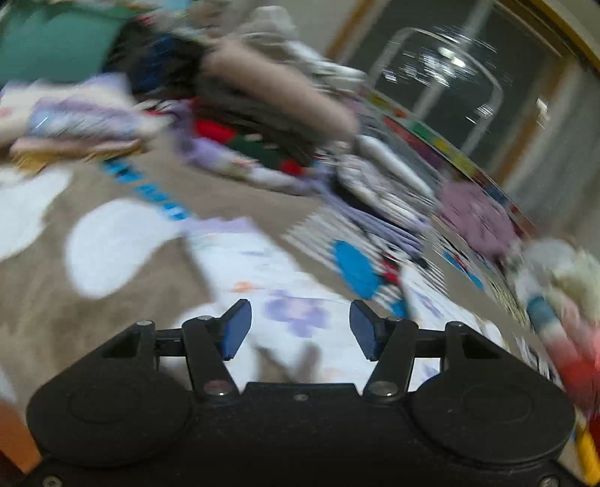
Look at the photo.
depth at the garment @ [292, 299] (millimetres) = 219
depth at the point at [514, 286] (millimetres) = 1020
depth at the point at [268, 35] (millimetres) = 291
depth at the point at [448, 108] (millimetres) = 1515
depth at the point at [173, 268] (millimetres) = 203
